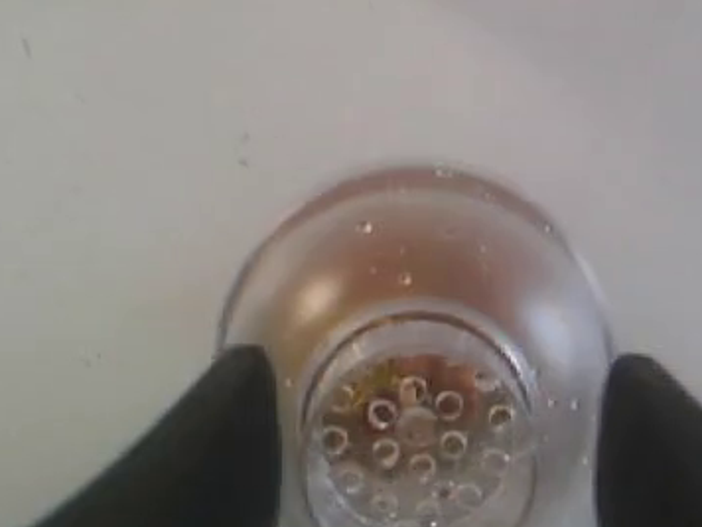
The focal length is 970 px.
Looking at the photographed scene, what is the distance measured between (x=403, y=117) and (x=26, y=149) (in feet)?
0.452

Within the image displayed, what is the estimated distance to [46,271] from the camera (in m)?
0.364

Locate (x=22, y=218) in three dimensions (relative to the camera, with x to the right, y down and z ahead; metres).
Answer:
(-0.118, -0.017, 0.365)

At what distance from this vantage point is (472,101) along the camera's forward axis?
36.3cm

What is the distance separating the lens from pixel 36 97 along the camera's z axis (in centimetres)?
36.5

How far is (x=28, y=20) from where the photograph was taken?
1.199ft

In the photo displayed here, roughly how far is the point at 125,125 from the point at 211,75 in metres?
0.036

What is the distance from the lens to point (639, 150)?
362mm

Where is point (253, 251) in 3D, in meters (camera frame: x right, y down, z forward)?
(-0.036, -0.005, 0.362)

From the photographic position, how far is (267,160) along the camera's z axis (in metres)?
0.363

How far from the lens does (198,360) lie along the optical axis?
1.188 feet

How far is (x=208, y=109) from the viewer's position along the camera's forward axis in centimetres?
36.4

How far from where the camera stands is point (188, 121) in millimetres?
364

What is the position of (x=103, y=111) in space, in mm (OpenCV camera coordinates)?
(-91, -56, 365)

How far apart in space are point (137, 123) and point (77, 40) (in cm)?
3.8

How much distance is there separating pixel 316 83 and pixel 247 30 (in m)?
0.033

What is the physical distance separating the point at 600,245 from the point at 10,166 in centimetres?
21.9
